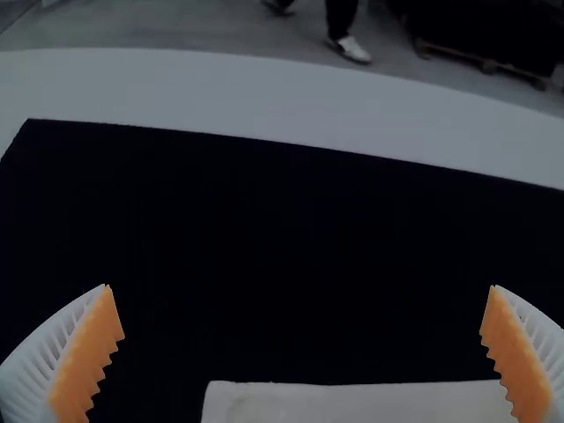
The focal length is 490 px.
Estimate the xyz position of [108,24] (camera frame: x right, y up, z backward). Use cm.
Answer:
(-119.5, 117.7, -246.2)

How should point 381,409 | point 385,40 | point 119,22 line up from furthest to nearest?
point 385,40, point 119,22, point 381,409

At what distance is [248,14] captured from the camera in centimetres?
281.6

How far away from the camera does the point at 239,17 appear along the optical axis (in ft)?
9.056

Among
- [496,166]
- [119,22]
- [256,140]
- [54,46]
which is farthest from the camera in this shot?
[119,22]

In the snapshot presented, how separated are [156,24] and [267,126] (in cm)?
232.5

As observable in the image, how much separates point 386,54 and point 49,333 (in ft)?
9.359

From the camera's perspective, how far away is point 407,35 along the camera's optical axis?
3.035 m

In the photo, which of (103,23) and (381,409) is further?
(103,23)

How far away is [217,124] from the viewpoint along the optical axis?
609 millimetres

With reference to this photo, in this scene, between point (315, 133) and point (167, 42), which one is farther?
point (167, 42)

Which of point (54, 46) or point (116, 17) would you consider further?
point (116, 17)

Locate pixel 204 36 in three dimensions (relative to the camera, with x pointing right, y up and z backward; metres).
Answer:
(-0.578, 1.022, -2.478)

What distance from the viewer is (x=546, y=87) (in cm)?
302.5

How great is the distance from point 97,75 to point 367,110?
0.423 metres

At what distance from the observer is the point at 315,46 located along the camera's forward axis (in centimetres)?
260.9

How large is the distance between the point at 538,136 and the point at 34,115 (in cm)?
84.2

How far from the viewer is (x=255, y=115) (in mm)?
639

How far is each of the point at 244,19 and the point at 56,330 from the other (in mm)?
2943

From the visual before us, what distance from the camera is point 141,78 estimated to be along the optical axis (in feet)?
2.187

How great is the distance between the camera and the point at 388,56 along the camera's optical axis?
2687mm

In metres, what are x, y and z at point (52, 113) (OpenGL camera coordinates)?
(-0.353, 0.148, -0.569)

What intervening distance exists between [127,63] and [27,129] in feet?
0.766
